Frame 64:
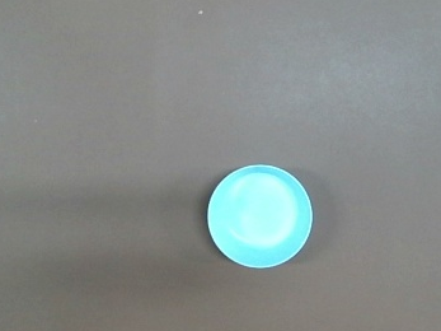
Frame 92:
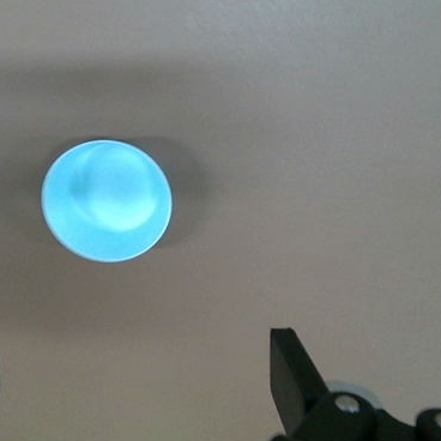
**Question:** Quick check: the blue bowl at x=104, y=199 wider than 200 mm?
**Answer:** no

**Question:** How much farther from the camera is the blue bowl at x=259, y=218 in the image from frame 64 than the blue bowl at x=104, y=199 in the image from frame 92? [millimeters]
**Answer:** 128

